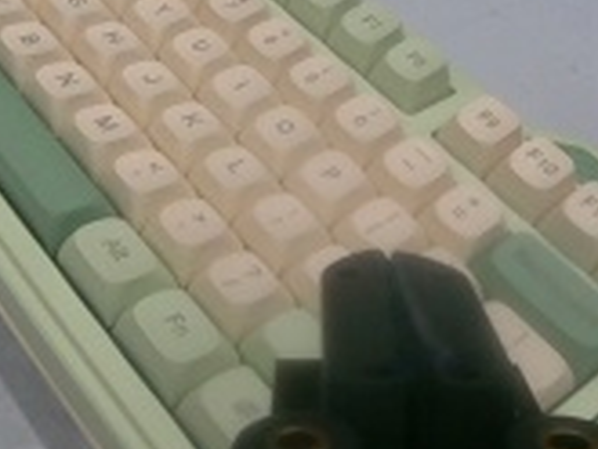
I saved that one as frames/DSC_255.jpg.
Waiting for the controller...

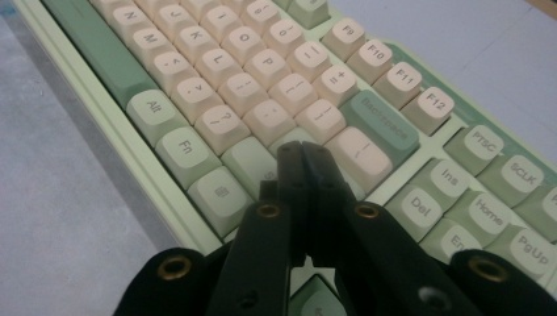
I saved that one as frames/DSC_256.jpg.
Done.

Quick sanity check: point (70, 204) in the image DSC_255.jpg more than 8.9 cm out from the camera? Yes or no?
Yes

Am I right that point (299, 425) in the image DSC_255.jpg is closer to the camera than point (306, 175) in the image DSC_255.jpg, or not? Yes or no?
Yes

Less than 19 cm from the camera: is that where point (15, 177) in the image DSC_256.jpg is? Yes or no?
Yes

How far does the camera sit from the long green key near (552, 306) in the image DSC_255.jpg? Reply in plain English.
In camera coordinates, the long green key near (552, 306) in the image DSC_255.jpg has a depth of 17.4 cm.

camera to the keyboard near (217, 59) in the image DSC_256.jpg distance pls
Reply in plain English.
The distance between the lens and the keyboard near (217, 59) in the image DSC_256.jpg is 13.3 cm.

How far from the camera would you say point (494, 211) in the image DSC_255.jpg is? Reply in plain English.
Point (494, 211) in the image DSC_255.jpg appears at a camera distance of 19.0 cm.

